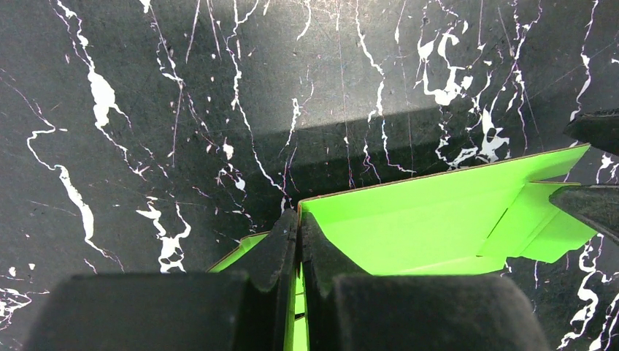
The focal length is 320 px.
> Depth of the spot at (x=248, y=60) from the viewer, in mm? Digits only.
163
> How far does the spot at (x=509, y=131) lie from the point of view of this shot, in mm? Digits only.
204
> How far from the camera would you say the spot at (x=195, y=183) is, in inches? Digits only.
7.4
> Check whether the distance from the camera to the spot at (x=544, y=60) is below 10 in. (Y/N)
Y.
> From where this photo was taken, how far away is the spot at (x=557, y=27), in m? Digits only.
0.180
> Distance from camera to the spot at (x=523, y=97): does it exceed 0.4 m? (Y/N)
N.
